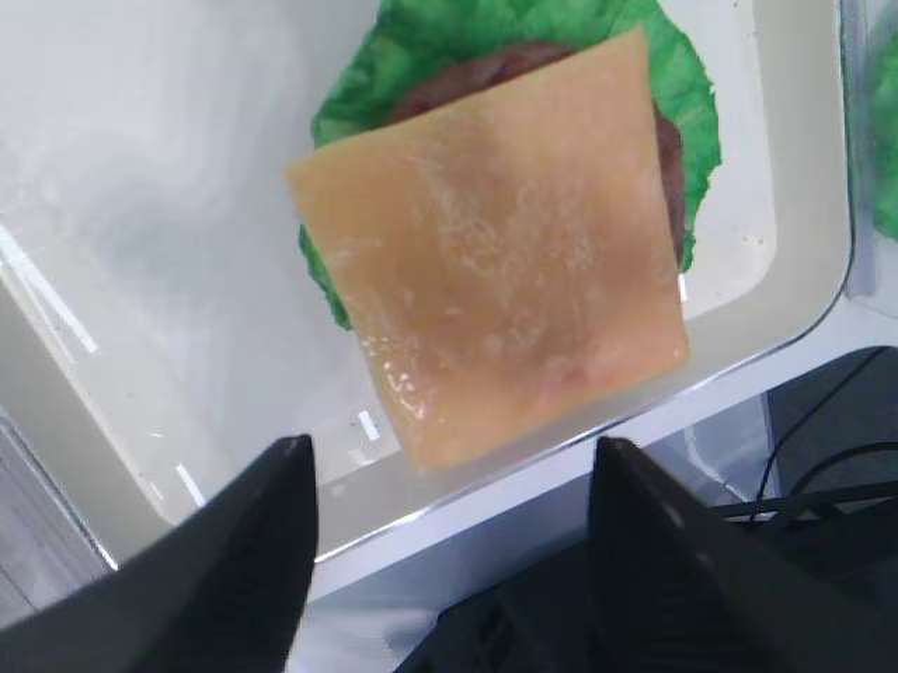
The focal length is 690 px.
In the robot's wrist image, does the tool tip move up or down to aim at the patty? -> up
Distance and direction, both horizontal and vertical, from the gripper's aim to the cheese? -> right: 0.4 inches and up: 1.1 inches
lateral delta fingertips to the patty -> right: 0.5 inches
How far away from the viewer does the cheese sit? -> about 6.3 inches
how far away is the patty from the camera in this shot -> about 6.1 inches
